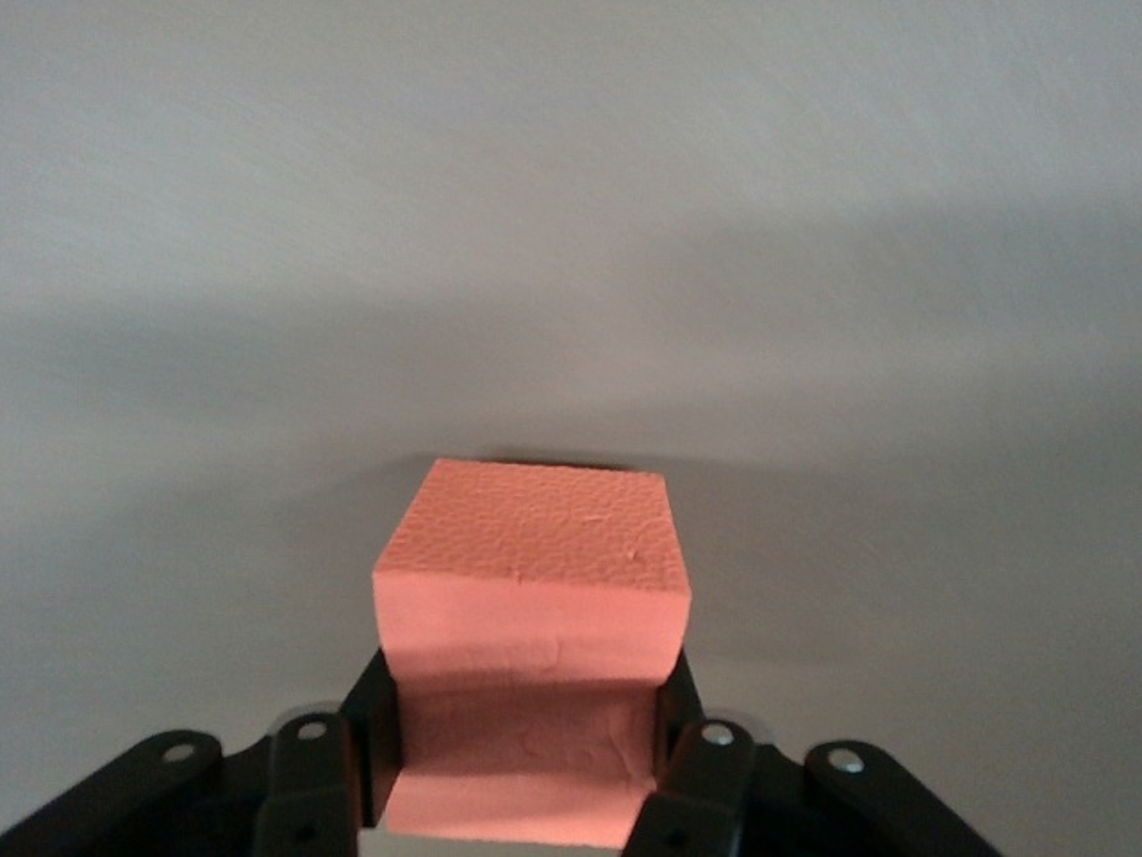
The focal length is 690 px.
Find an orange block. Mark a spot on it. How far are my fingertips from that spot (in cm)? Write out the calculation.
Where the fingertips would meet: at (533, 697), depth ≈ 16.4 cm
Orange block: at (532, 590), depth ≈ 13.0 cm
Forward = object depth - fingertip depth = 13.0 - 16.4 = -3.4 cm
Right of the fingertips ≈ 0.2 cm
Down from the fingertips ≈ -3.3 cm
Total distance = √(forward² + right² + down²) = √((-3.4)² + 0.2² + (-3.3)²) = 4.7 cm
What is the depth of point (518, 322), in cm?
18.7
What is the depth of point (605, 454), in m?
0.197
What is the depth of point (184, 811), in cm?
10.0
